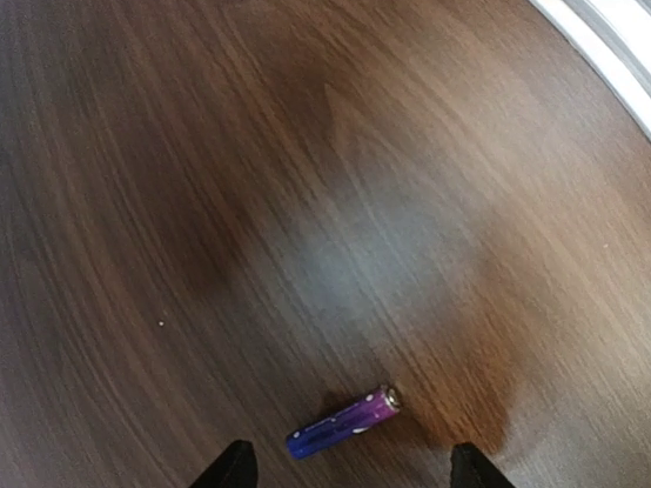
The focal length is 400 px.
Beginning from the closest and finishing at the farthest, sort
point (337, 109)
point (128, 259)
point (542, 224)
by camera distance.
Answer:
point (542, 224) → point (337, 109) → point (128, 259)

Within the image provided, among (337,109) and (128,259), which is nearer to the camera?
(337,109)

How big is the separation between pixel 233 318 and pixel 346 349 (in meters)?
0.045

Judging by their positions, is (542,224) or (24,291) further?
(24,291)

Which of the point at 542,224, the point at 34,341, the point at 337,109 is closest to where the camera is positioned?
the point at 542,224

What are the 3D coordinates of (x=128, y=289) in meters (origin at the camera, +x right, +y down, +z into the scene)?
(-0.089, 0.020, 0.162)

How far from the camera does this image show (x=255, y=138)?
0.478 ft

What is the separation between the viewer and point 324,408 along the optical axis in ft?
0.434

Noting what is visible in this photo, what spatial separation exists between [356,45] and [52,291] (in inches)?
7.67

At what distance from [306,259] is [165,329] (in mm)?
70

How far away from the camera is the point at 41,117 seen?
0.195 meters

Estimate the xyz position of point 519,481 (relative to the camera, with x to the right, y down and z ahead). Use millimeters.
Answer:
(67, 83, 110)

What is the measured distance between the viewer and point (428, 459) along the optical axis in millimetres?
120

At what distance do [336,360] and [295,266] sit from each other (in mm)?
36

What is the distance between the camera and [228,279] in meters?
0.146

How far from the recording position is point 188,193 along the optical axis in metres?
0.154

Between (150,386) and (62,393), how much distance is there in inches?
2.99

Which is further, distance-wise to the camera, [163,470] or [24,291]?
[24,291]

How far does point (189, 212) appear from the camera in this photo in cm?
15.3

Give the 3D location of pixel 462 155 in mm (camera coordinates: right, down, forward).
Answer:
(45, -29, 123)

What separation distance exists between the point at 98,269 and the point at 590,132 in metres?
0.213

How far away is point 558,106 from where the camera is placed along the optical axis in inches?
4.44

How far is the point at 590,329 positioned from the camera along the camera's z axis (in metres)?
0.107
